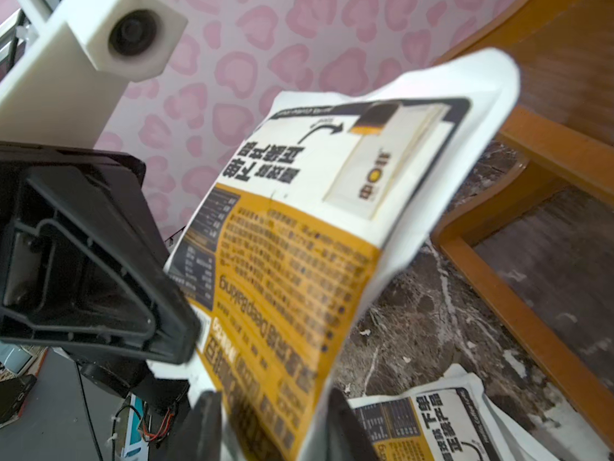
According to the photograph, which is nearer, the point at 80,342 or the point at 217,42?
the point at 80,342

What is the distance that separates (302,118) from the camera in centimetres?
12.1

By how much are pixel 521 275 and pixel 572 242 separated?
0.048 meters

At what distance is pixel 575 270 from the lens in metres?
0.321

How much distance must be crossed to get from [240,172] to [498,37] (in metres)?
0.234

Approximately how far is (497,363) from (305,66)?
47.9 centimetres

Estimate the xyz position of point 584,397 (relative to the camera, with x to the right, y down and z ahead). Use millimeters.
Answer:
(167, 93, 255)

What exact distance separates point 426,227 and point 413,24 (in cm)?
64.1

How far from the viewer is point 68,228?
0.379 feet

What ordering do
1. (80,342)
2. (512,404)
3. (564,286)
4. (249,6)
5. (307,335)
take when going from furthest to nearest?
(249,6) → (564,286) → (512,404) → (80,342) → (307,335)

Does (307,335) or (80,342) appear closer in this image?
(307,335)

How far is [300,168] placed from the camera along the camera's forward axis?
0.355 feet

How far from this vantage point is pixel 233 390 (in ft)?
0.326

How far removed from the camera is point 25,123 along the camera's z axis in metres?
0.124

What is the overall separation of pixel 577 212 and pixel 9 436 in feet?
2.614

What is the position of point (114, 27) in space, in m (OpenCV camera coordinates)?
(-0.064, -0.063, 0.112)

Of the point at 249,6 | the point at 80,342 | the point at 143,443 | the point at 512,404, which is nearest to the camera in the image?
the point at 80,342

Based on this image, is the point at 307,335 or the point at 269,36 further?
the point at 269,36

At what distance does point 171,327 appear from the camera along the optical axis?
0.388 ft

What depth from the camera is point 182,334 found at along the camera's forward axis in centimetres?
11.4

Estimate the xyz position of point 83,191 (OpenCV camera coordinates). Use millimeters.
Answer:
(-76, -12, 117)

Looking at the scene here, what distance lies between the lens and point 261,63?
58.1 cm

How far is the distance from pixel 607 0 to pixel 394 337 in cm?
27.9
